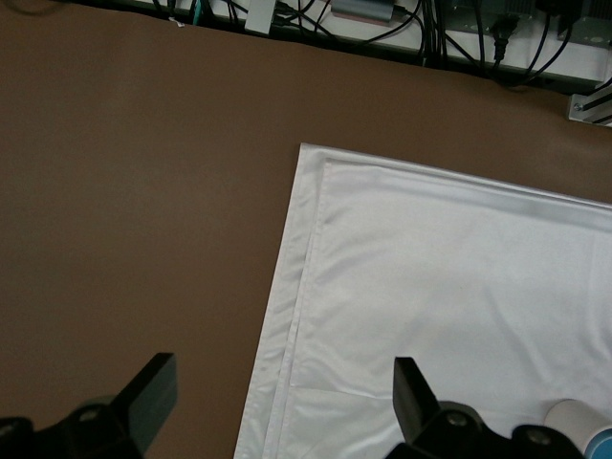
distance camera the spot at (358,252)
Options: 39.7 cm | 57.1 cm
57.1 cm
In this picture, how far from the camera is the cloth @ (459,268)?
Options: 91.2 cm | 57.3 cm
57.3 cm
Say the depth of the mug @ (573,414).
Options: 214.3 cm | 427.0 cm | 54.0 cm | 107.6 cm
54.0 cm
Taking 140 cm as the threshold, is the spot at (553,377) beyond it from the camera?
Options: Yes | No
No
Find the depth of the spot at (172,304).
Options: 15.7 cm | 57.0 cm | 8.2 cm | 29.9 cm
57.0 cm
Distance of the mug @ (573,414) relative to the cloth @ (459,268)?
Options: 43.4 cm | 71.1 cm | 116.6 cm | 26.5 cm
26.5 cm
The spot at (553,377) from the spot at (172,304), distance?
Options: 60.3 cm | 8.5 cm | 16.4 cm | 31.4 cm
60.3 cm
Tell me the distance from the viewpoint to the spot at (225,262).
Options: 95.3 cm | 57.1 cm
57.1 cm
